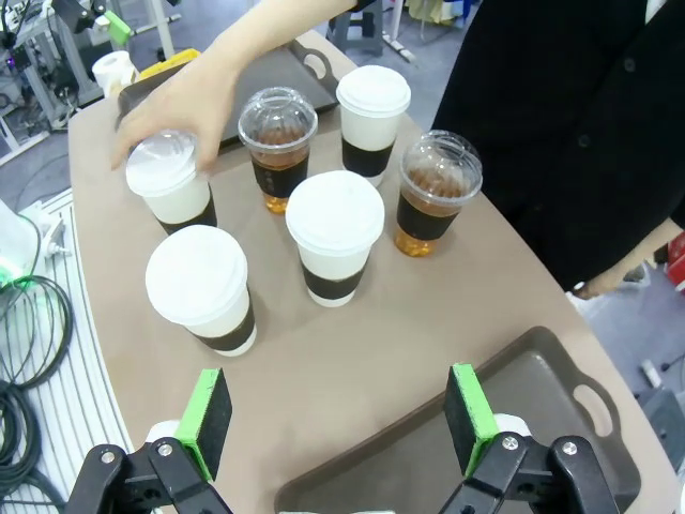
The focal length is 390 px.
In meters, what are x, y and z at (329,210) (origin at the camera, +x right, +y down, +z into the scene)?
(-0.013, -0.050, 0.338)

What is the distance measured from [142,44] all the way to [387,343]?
2962 mm

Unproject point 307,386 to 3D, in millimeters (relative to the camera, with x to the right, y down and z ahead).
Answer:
(-41, 134, 425)

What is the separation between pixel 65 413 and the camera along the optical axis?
50.1cm

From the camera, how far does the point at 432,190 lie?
0.379 metres

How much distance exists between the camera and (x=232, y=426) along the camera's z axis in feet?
1.301

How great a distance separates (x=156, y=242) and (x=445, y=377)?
424 millimetres

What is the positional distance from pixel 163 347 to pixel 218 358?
7.4 cm

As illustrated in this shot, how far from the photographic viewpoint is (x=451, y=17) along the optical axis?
8.276ft

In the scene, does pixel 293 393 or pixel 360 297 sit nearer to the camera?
pixel 293 393

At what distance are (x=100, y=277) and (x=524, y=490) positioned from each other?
55.4cm

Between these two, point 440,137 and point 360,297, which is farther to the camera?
point 360,297

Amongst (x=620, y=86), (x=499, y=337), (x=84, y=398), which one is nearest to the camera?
(x=620, y=86)

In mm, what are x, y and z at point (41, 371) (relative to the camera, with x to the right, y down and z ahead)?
(-542, 185, 526)

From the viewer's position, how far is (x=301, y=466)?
0.381 metres

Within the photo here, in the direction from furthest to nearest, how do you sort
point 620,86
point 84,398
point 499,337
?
1. point 84,398
2. point 499,337
3. point 620,86

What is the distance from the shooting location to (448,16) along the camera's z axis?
2.496m

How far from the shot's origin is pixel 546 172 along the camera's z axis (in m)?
0.489

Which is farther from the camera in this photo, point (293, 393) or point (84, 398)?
point (84, 398)

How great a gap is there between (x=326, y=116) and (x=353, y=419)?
493 mm

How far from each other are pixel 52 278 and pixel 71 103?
5.699ft

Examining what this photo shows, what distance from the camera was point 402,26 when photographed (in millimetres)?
2527

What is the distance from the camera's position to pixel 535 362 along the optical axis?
44.6cm
